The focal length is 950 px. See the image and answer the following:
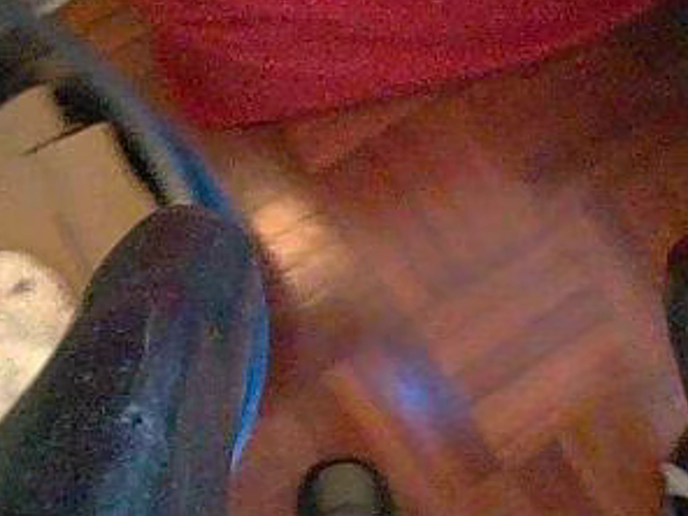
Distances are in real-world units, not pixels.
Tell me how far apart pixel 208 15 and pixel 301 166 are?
0.203 meters

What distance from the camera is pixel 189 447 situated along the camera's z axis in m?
0.072

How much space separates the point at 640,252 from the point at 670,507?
0.573 feet

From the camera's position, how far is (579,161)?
2.169 ft

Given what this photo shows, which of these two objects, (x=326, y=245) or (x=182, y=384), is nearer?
(x=182, y=384)

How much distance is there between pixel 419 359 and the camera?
0.649 metres

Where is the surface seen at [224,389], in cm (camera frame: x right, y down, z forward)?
(-1.1, 1.1, 8.4)

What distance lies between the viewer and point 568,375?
2.130ft

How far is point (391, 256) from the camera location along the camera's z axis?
0.654m

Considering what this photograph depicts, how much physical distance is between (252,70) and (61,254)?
0.150 metres

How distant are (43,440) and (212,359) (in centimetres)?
1.8

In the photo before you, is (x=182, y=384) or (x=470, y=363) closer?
(x=182, y=384)

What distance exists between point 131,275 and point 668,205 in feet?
2.070

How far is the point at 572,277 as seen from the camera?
655 mm

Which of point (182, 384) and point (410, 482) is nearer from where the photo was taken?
point (182, 384)

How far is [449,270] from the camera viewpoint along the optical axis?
654mm

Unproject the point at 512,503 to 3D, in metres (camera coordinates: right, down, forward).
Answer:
(0.114, 0.165, 0.641)

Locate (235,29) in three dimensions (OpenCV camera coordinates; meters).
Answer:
(-0.056, -0.118, 0.479)

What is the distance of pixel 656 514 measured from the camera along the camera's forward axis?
2.103 feet

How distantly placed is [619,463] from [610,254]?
0.144 meters

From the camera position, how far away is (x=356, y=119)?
65.9 cm
